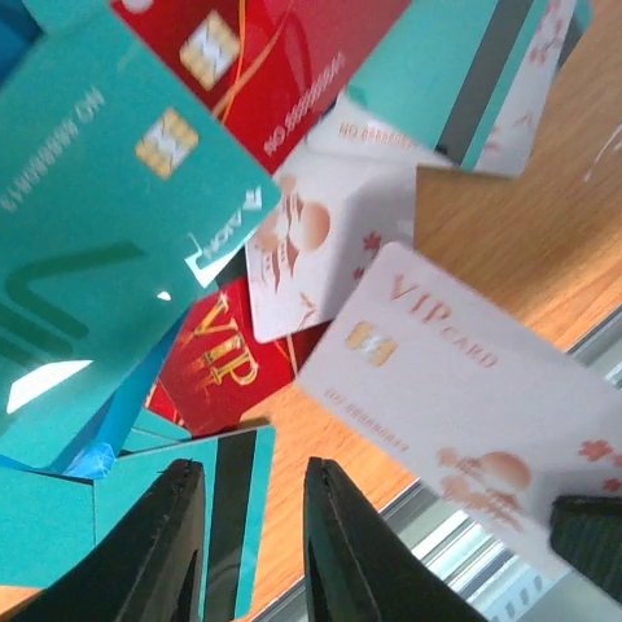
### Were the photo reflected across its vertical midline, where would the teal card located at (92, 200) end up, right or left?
right

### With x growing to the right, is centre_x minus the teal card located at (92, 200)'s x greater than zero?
yes

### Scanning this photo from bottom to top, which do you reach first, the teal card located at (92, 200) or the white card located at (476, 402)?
the white card

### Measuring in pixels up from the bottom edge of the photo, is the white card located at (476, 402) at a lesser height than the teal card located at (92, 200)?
yes

